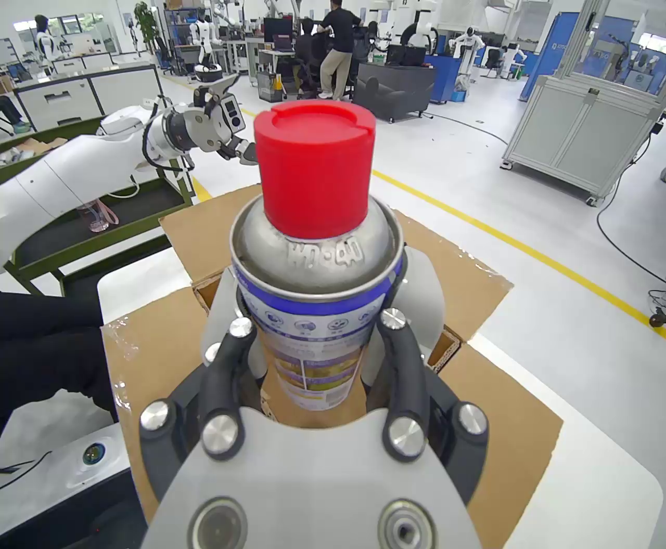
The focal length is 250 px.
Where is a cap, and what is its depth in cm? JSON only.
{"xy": [314, 166], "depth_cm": 5.9}
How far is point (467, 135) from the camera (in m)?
3.071
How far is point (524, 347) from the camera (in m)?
1.091
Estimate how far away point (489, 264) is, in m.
1.466
